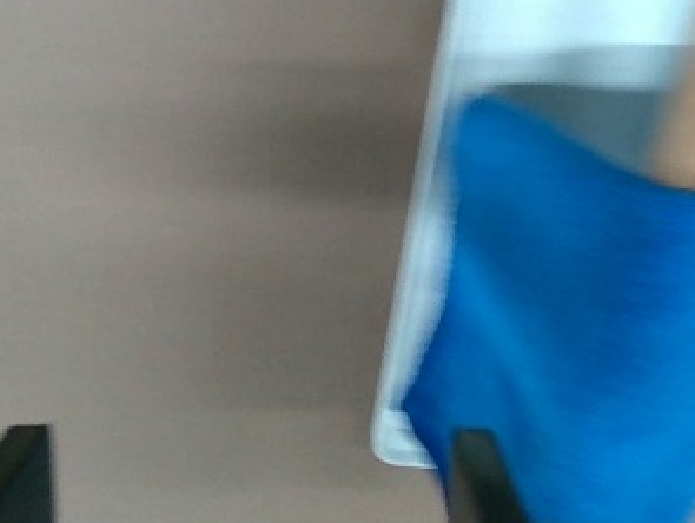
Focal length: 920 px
1. Please give distance of pixel x=265, y=432 from pixel x=246, y=510.
[A] 0.02 metres
[B] 0.04 metres
[B]
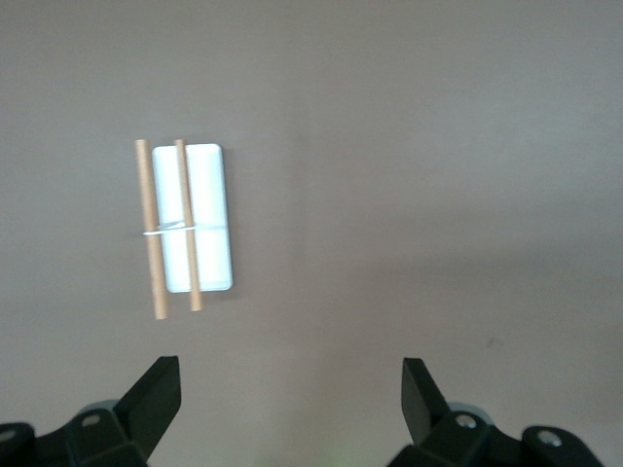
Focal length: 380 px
2. Please give distance of pixel x=348, y=194 from pixel x=554, y=137.
[A] 0.35 metres
[B] 0.19 metres
[C] 0.11 metres
[A]
